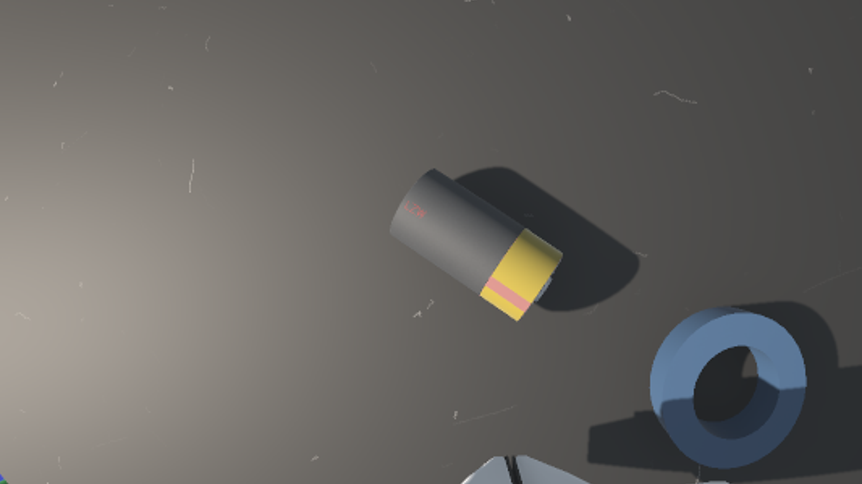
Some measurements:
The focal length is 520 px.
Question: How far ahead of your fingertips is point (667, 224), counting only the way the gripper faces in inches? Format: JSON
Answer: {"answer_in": 0.7}

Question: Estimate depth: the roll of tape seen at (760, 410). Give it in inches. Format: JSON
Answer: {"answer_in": 6.3}

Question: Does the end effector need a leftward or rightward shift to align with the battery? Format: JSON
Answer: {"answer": "left"}

